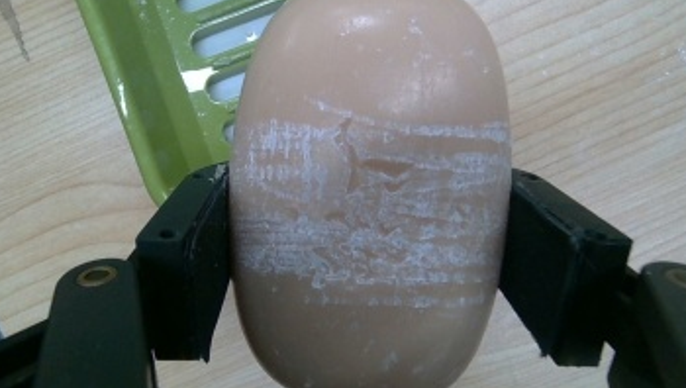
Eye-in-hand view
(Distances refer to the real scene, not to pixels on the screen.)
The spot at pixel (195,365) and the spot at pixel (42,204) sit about 9.6 cm from each other.
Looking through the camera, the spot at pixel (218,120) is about 16.0 cm away.
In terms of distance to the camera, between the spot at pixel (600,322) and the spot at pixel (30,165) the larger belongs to the spot at pixel (30,165).
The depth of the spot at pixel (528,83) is 16.8 cm.
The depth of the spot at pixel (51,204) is 17.4 cm.
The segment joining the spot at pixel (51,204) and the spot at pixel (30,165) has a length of 1.9 cm.
